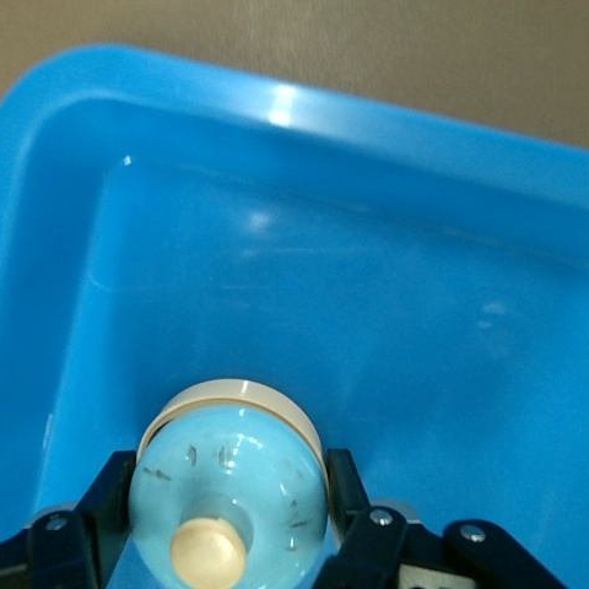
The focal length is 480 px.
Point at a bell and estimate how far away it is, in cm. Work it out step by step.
Pixel: (230, 473)
Edge pixels: (131, 484), (328, 484)
Apparent span = 328 - 131 = 197 px
Actual span ≈ 5.4 cm
Depth = focal length * actual span / apparent span = 480 * 5.4 / 197 = 13.2 cm
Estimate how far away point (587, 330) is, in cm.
14.7
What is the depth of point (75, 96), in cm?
13.0
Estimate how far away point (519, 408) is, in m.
0.15
